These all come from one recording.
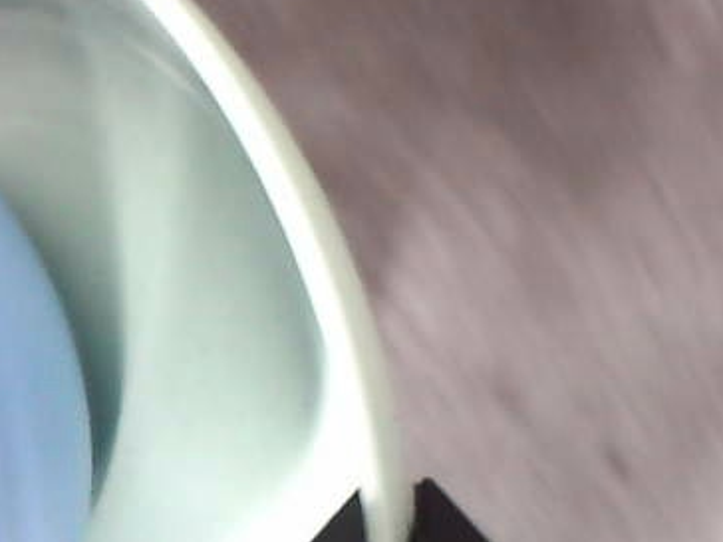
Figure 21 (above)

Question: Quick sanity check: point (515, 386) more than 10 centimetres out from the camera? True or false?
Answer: true

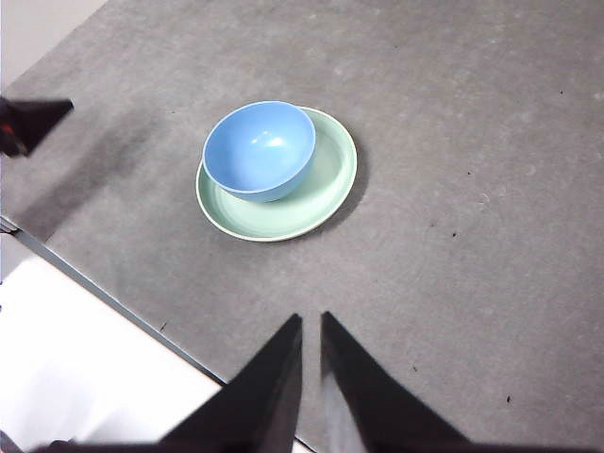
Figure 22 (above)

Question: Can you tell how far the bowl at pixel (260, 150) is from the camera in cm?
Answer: 54.0 centimetres

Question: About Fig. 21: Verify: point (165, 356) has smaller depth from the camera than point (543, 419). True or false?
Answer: true

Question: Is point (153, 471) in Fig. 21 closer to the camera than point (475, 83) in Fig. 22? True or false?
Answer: true

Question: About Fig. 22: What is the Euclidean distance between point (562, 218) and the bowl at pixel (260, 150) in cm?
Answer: 35.0 centimetres

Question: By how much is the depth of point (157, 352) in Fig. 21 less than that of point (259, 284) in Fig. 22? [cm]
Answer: 31.4 centimetres

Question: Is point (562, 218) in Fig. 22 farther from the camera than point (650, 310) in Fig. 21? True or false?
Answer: true

